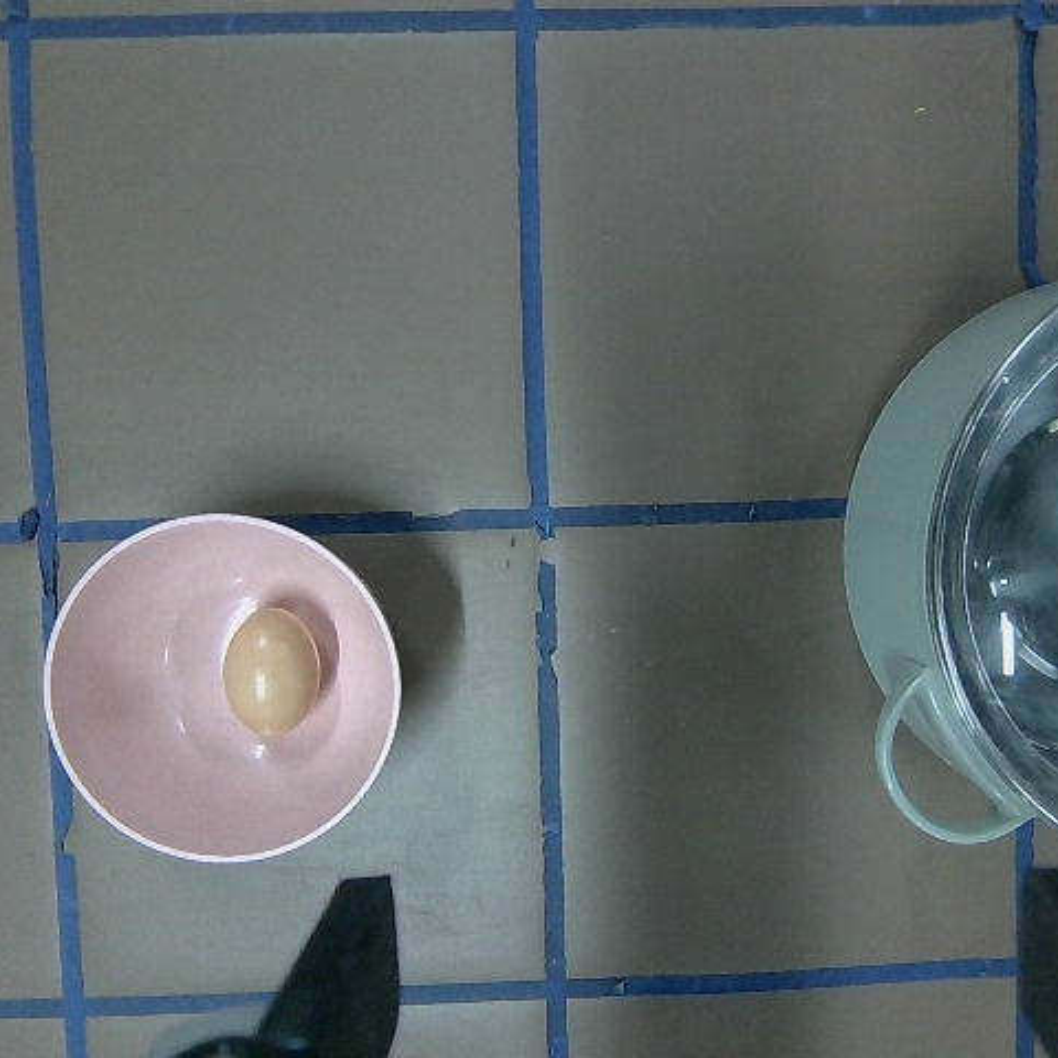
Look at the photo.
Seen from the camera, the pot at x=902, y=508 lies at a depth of 40.9 centimetres.
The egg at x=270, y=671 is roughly 4.9 centimetres across.
